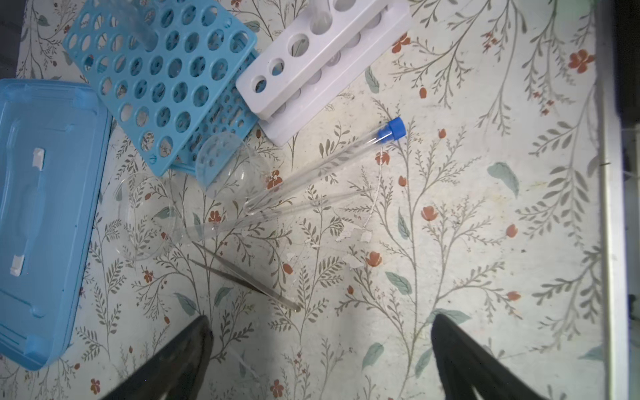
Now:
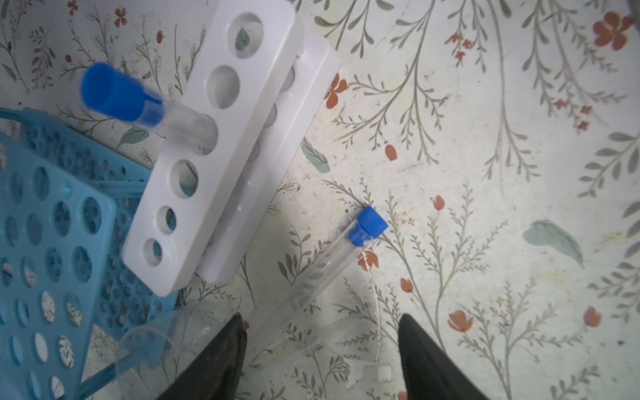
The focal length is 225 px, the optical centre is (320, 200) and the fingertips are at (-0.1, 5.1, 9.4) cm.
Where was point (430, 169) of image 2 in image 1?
[444, 111]
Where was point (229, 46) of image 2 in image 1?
out of view
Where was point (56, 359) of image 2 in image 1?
[172, 126]
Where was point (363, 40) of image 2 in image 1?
[430, 17]
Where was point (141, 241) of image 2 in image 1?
[254, 76]
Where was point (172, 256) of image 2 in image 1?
[270, 90]
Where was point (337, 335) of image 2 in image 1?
[343, 202]
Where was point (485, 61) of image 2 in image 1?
[501, 55]
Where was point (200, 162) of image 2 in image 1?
[313, 38]
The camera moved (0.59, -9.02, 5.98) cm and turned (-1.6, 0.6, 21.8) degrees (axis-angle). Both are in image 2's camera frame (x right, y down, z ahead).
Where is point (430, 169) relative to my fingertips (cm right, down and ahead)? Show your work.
Same point in image 1: (444, 111)
Lens distortion: small
With the camera's turn undone = (444, 111) rotated by (1.6, -0.6, -21.8) degrees = (399, 64)
Parallax in y = 64 − 169 = -105 px
Pixels from centre = 64 − 200 = -136 px
Depth = (focal length × move down − pixels from centre × move ahead) ÷ parallax = (225 × (-9.02) − (-136) × 5.98) ÷ (-105) = (-2029.5 − (-813.28)) ÷ (-105) = -1216.22 ÷ (-105) = 11.6 cm
Right of the camera = (x − centre x) × depth ÷ focal length = (430 − 320) × 11.6 ÷ 225 = 5.7 cm
Down from the camera = (y − centre y) × depth ÷ focal length = (169 − 200) × 11.6 ÷ 225 = -1.6 cm
Offset = (right, down, depth) − fingertips = (5.7, -1.6, 11.6) − (-0.1, 5.1, 9.4) = (5.8, -6.7, 2.2) cm
Between the fingers? no
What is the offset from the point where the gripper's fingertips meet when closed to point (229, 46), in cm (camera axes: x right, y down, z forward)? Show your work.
Same point in image 1: out of view, so can't triangulate
Depth by eye ≈ 9.8 cm
Right of the camera ≈ -4.0 cm
Down from the camera ≈ -6.3 cm
Offset = (right, down, depth) − fingertips = (-4.0, -6.3, 9.8) − (-0.1, 5.1, 9.4) = (-3.9, -11.4, 0.4) cm
Between the fingers? no
